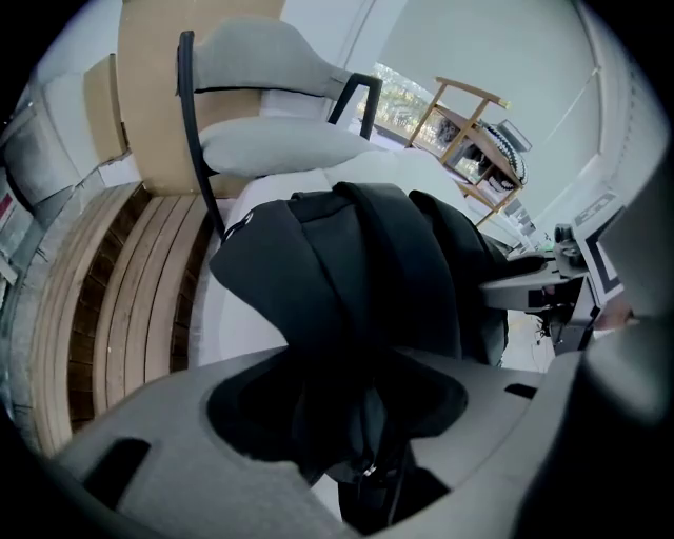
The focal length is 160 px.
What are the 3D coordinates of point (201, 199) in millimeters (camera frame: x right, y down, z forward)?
(-575, -300, 527)

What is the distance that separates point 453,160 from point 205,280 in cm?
173.1

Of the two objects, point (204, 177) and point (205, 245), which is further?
point (205, 245)

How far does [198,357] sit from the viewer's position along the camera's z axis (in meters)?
0.379

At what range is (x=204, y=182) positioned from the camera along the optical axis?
21.9 cm

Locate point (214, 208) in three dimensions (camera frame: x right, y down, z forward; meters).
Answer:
(-0.247, -0.123, 0.265)

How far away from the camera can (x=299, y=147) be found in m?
0.239

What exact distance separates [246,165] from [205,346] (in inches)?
21.05

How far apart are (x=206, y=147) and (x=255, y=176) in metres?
0.100

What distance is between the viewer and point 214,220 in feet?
0.931

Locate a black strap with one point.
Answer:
[412, 262]

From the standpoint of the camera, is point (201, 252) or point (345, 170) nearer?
point (345, 170)

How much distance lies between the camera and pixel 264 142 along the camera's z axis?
0.693 ft

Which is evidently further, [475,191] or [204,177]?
[475,191]

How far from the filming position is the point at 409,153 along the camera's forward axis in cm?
38.1

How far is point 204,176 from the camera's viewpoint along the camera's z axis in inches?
8.26

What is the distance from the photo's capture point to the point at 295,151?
236mm

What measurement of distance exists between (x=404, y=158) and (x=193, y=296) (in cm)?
80.1
